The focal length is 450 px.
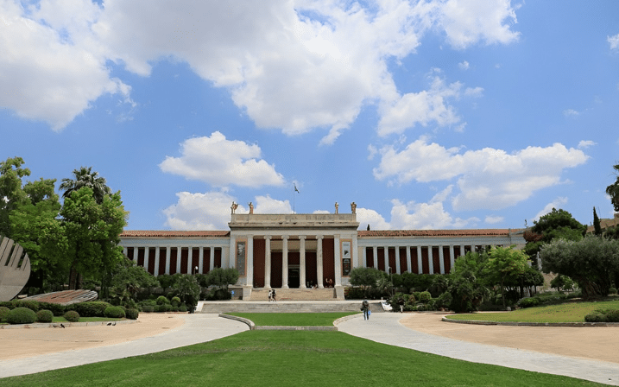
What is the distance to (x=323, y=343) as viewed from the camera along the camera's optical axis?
49.2ft

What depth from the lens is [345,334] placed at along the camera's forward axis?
19.3m

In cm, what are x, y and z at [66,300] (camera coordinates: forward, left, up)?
(3217, 1723, -758)

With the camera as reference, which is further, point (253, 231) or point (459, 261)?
point (253, 231)

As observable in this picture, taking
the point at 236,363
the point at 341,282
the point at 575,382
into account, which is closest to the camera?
the point at 575,382

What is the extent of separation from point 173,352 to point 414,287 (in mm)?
51832

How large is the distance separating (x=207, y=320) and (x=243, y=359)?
2223 cm

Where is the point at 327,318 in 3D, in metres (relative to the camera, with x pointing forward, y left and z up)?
(30.13, -1.19, -8.24)

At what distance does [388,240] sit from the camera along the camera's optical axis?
228ft

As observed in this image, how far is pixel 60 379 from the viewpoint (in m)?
8.14

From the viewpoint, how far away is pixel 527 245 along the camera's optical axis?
60.0 m

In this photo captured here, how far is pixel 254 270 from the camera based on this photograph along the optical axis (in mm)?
68359

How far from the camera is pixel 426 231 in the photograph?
72099mm

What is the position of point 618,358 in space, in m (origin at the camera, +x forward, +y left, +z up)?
(11.92, -7.99, -4.28)

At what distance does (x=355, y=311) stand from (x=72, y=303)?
77.2 ft

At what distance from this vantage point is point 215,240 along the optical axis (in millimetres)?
68522

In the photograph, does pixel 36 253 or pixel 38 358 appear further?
pixel 36 253

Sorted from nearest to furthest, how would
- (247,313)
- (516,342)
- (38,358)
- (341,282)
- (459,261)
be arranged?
1. (38,358)
2. (516,342)
3. (247,313)
4. (459,261)
5. (341,282)

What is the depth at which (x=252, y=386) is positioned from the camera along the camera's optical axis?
719 cm

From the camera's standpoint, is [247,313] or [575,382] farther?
[247,313]

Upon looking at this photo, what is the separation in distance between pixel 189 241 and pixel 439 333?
172 ft

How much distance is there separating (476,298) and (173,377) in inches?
1438

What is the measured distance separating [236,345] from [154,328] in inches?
496
